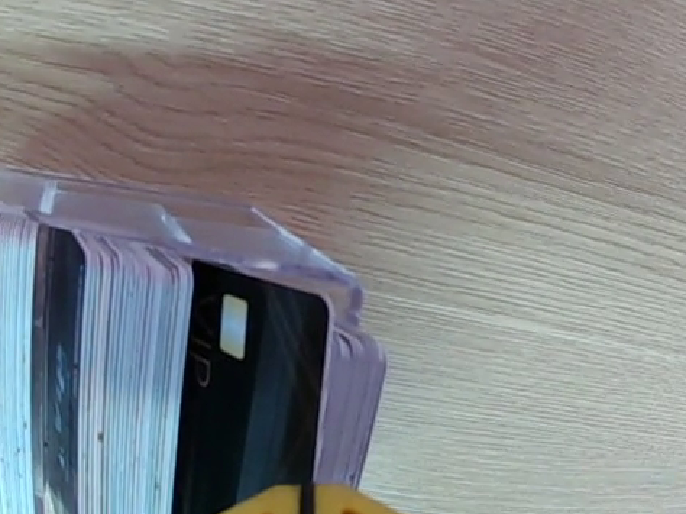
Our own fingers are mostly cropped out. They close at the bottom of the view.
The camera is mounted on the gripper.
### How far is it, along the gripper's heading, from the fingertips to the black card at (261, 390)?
19 mm more.

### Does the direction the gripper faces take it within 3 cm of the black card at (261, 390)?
yes

